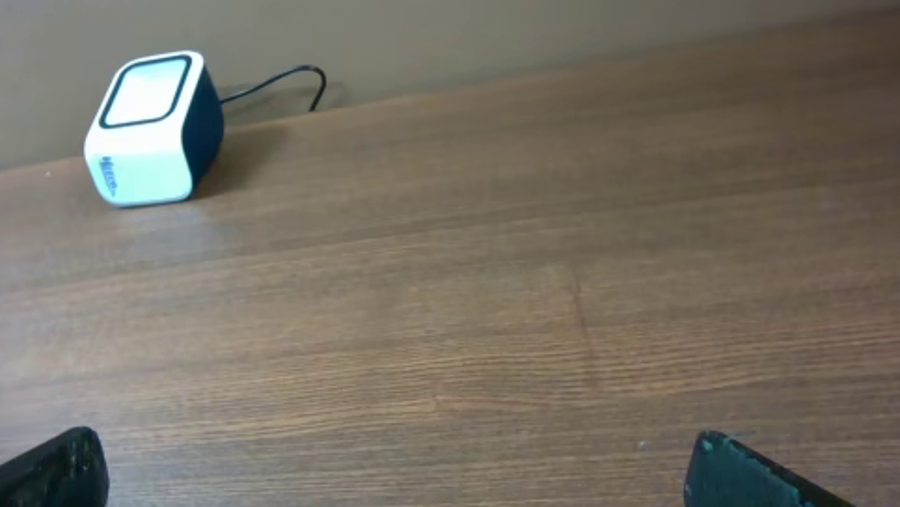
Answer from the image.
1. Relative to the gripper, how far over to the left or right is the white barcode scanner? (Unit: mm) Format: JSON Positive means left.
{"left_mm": 196}
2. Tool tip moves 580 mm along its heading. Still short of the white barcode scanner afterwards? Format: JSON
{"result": false}
